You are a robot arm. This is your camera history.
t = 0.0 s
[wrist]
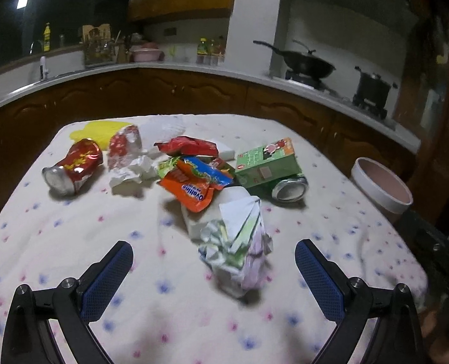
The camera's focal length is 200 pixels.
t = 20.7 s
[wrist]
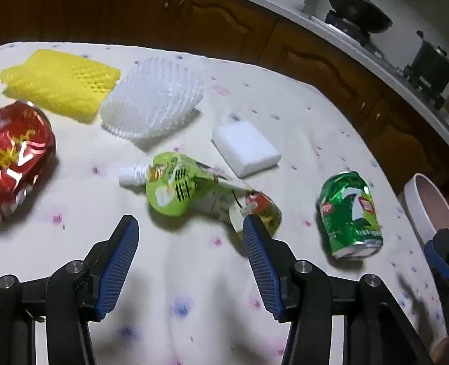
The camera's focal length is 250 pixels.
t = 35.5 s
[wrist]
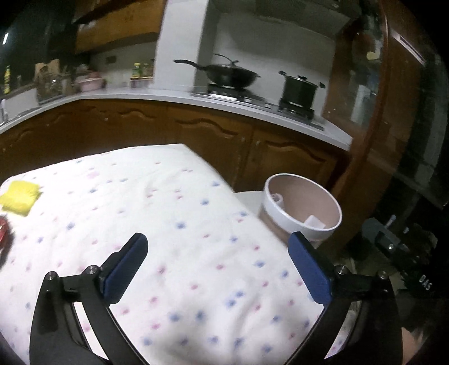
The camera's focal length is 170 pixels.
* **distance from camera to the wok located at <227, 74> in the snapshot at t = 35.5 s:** 840 mm
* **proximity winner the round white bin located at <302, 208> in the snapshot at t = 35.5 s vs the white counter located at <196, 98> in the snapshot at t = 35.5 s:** The round white bin
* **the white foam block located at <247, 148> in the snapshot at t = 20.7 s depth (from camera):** 255 mm
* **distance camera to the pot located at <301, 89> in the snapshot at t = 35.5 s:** 780 mm
